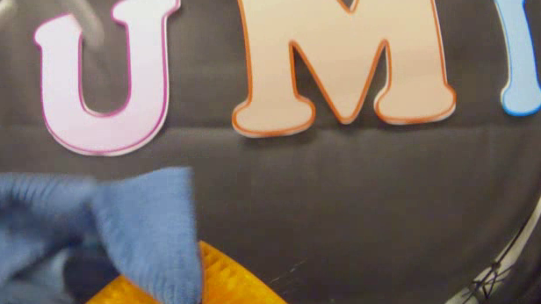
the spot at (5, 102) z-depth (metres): 0.352
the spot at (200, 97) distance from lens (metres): 0.376
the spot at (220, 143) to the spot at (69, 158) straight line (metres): 0.255
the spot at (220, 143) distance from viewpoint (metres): 0.390
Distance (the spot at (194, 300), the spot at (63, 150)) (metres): 0.427
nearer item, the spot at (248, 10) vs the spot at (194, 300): spot at (194, 300)
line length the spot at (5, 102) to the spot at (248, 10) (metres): 0.494
